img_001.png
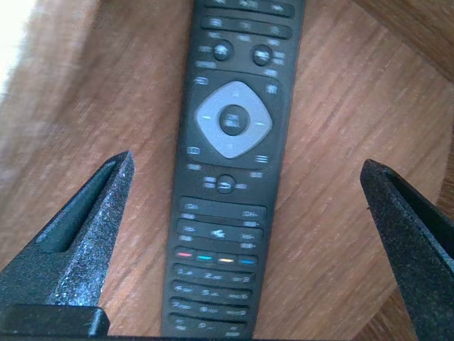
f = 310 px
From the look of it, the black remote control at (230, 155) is 141 millimeters from the camera.
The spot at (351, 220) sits 164 millimeters from the camera.
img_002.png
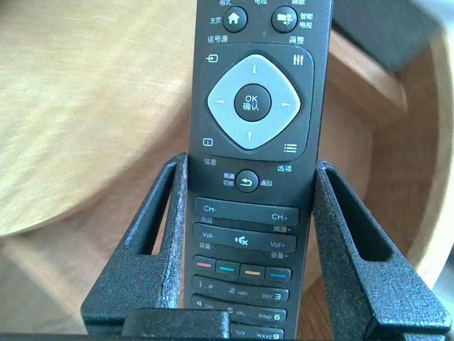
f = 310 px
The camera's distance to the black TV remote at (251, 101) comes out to 113 millimeters.
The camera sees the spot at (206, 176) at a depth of 123 millimeters.
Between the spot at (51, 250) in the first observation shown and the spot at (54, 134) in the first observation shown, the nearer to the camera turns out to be the spot at (51, 250) in the first observation shown.
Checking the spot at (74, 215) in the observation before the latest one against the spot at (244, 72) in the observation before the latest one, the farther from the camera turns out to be the spot at (244, 72) in the observation before the latest one.
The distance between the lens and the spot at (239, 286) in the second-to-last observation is 150 millimeters.
